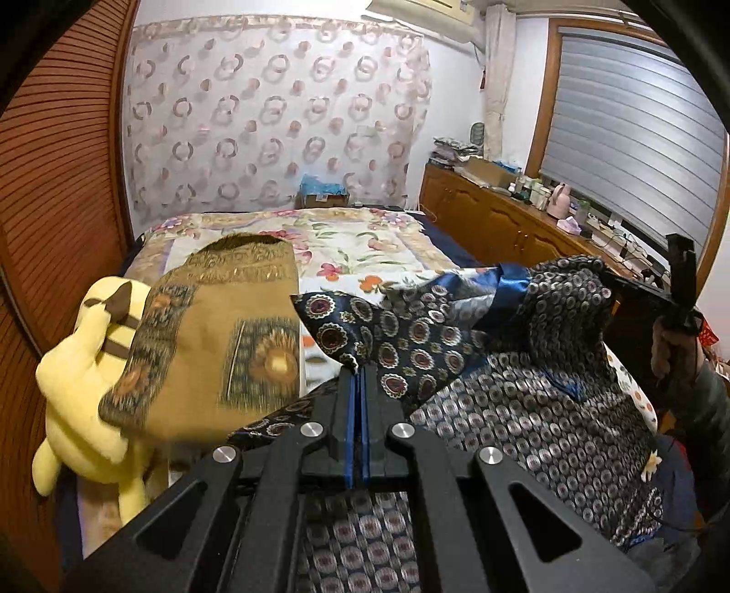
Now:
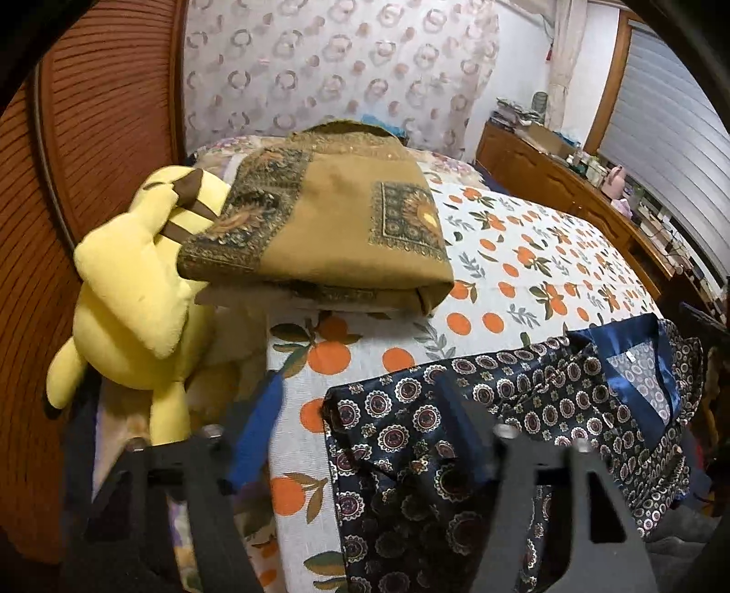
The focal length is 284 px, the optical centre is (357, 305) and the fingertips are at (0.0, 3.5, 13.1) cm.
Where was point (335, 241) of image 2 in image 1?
[194, 405]
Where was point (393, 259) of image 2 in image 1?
[234, 422]
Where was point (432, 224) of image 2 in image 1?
[280, 370]
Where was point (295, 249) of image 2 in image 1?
[168, 415]
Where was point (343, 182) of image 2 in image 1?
[207, 334]
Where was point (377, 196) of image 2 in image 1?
[231, 349]
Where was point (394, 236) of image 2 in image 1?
[236, 397]
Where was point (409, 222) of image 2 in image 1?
[253, 377]
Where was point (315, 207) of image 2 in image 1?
[184, 366]
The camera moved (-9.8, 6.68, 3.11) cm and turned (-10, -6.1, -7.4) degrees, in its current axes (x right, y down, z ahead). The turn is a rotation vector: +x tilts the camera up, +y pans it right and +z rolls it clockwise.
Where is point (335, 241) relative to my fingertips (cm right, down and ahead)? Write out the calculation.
In image 1: (194, 405)
Lens distortion: too large to triangulate
Depth by eye: about 16.8 cm
Right of the camera: about -1.4 cm
Down from the camera: about -3.9 cm
From the fingertips = (right, down, depth) - fingertips = (-1.4, -3.9, 16.8) - (0.0, 3.5, 13.1) = (-1.4, -7.4, 3.7) cm
Between the fingers? no
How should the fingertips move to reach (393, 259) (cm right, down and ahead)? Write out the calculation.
In image 1: (234, 422)
Lens distortion: too large to triangulate
Depth by eye: about 16.5 cm
Right of the camera = (x - centre x) * depth / focal length = (393 - 357) * 16.5 / 284 = 2.1 cm
Down from the camera = (y - centre y) * depth / focal length = (259 - 305) * 16.5 / 284 = -2.7 cm
From the fingertips = (right, down, depth) - fingertips = (2.1, -2.7, 16.5) - (0.0, 3.5, 13.1) = (2.1, -6.2, 3.4) cm
Between the fingers? no
